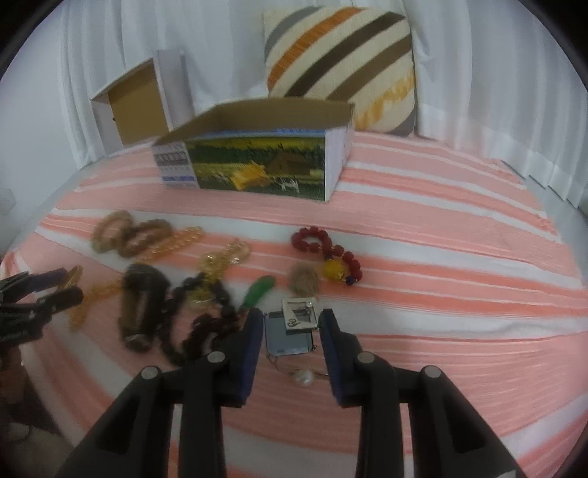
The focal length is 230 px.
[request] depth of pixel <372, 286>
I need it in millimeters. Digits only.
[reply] 171
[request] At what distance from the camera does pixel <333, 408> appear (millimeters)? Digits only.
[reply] 109
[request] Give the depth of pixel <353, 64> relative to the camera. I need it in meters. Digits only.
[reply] 0.367
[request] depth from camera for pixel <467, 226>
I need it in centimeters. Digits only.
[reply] 21.6
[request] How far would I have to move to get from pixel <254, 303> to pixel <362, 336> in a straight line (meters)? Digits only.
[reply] 0.082
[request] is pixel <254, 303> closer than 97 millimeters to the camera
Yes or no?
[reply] no
